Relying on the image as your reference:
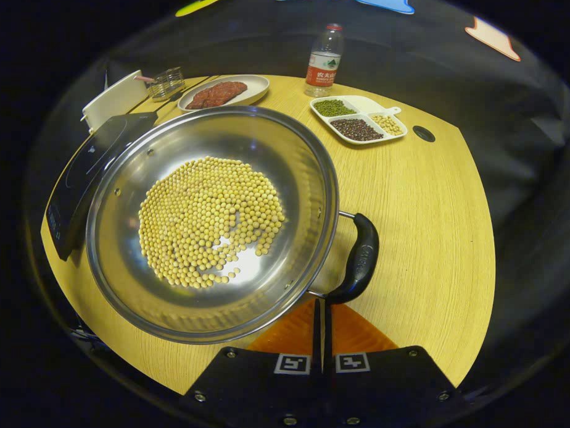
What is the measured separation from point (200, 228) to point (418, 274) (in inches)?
9.79

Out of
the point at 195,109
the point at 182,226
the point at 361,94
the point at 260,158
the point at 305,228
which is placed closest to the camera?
the point at 305,228

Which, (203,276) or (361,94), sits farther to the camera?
(361,94)

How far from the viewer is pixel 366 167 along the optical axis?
257 millimetres

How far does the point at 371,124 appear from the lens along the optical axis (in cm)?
29.3

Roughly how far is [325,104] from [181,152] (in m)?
0.275

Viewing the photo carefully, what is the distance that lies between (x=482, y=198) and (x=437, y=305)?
0.254 metres

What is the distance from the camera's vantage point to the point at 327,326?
0.322 feet

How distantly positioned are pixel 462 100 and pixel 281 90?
1.534ft

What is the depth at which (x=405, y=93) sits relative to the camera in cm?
35.1

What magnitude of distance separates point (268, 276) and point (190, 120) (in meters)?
0.236

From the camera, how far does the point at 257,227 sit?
0.198 m

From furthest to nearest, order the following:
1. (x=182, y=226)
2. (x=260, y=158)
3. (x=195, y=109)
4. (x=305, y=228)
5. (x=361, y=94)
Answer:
1. (x=361, y=94)
2. (x=195, y=109)
3. (x=260, y=158)
4. (x=182, y=226)
5. (x=305, y=228)

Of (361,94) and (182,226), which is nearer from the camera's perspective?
(182,226)

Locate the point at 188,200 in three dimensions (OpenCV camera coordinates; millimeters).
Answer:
(-117, -19, 219)

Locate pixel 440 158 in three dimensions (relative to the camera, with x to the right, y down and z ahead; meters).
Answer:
(0.285, -0.124, 0.272)

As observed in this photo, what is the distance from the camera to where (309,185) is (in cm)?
18.1

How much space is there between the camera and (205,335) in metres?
0.102

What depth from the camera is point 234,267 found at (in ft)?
0.591

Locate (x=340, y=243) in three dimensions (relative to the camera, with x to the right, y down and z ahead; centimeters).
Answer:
(5.9, 3.5, 20.1)

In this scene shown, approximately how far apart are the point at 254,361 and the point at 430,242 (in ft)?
0.783

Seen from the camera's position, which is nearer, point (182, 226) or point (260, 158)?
point (182, 226)

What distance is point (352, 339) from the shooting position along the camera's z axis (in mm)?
81
